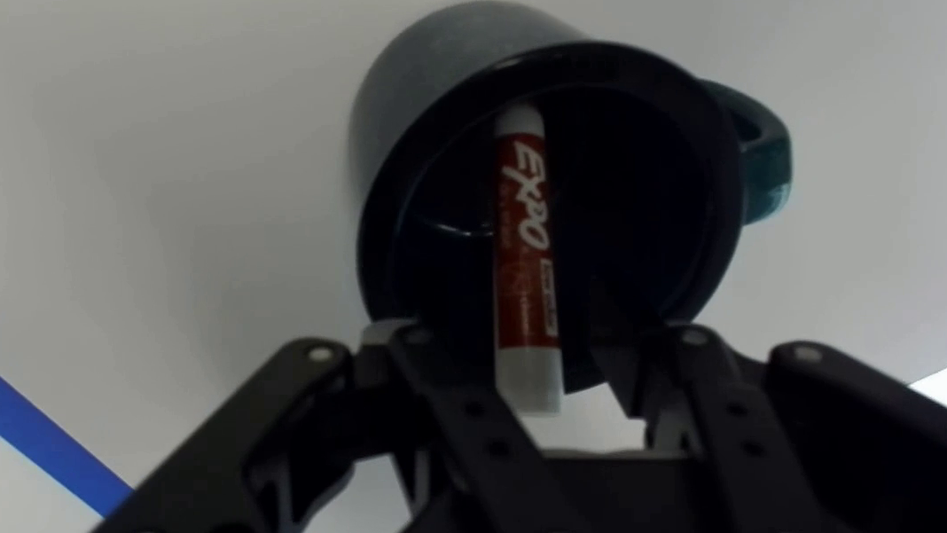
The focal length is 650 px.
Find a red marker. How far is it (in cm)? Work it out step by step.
Position in the image: (521, 258)
Endpoints: (521, 131), (530, 413)
Span in pixels = sqrt((530 - 521)**2 + (413 - 131)**2) = 282 px
Physical span ~ 7.8 cm
Distance = focal length * physical span / span in pixels = 650 * 7.8 / 282 = 18.0 cm
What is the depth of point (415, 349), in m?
0.123
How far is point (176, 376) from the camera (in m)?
0.279
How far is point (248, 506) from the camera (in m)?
0.086
